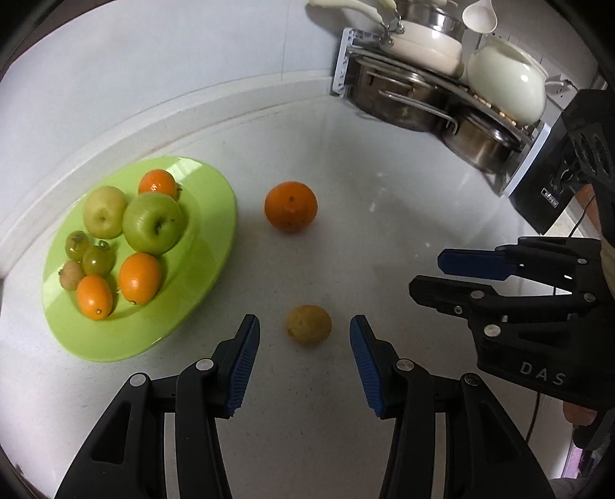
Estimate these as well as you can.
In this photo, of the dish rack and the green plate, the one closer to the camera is the green plate.
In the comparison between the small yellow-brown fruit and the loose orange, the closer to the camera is the small yellow-brown fruit.
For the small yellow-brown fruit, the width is three centimetres.
